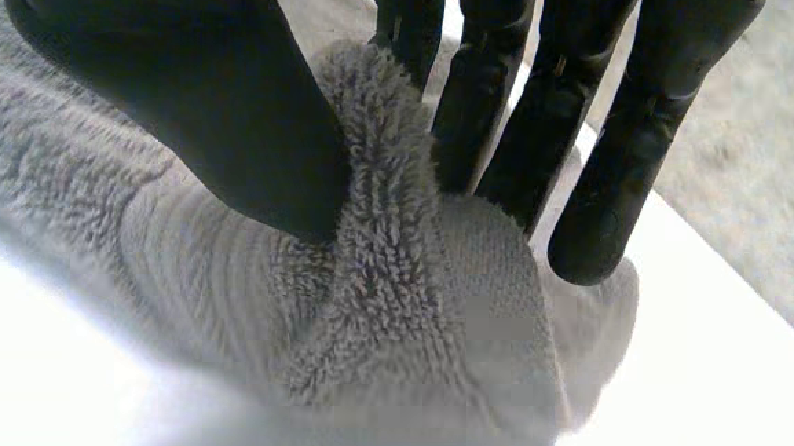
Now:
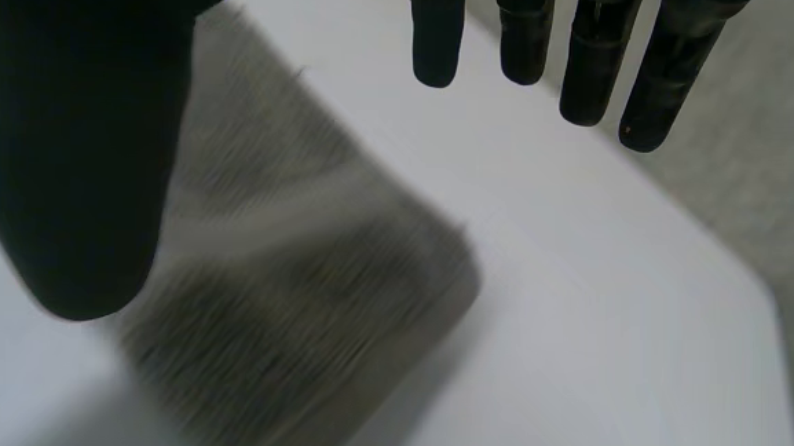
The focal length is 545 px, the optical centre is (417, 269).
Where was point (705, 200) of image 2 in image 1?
out of view
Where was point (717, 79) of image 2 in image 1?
out of view
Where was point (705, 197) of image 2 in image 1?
out of view
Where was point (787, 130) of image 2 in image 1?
out of view
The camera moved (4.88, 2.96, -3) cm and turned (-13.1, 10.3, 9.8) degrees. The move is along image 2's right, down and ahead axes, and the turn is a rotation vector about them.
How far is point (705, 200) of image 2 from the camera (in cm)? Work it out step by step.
Same point in image 1: out of view, so can't triangulate
Depth by eye ≈ 63.0 cm
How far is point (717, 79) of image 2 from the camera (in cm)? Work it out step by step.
Same point in image 1: out of view, so can't triangulate
Depth by eye ≈ 57.0 cm
